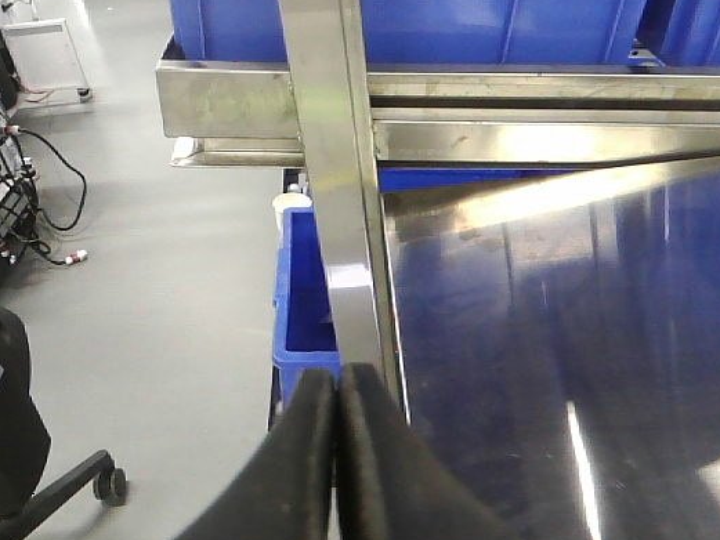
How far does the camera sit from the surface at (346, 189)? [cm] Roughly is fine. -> Approx. 64 cm
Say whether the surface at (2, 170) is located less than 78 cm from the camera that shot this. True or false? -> False
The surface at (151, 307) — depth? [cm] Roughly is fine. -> Approx. 174 cm
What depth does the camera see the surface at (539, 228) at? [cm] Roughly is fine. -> Approx. 57 cm
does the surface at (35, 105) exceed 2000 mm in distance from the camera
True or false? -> True
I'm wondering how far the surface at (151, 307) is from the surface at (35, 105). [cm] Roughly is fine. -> Approx. 163 cm
